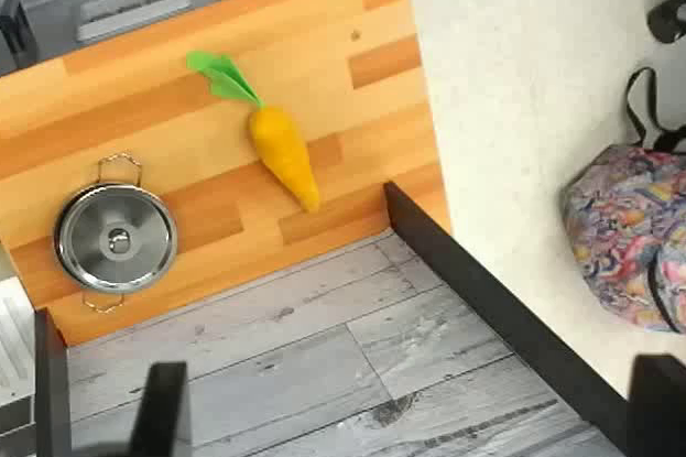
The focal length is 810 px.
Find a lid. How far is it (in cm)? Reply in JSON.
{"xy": [97, 230], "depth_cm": 66.1}
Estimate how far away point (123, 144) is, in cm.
67.5
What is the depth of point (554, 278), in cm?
151.6
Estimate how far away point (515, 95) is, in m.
1.33
